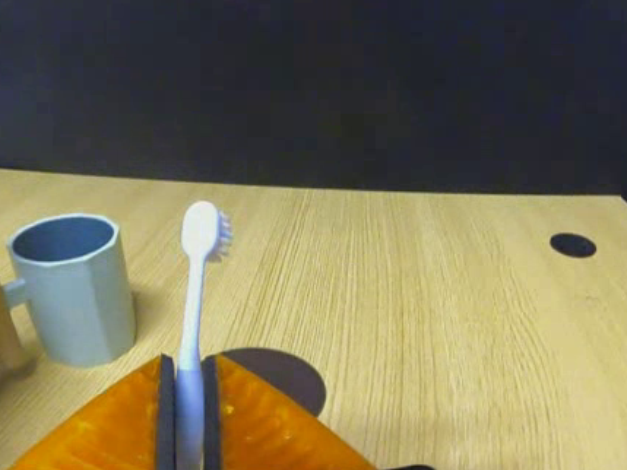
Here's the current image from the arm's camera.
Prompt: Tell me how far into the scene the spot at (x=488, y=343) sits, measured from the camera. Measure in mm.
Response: ~331mm

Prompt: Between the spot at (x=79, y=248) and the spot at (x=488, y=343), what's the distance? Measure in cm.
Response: ~29.8cm

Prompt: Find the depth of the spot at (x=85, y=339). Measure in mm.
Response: ~290mm

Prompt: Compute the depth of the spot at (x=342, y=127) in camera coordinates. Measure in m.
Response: ~0.538m

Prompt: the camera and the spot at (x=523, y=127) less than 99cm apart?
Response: yes

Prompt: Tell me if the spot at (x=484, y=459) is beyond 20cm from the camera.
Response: yes

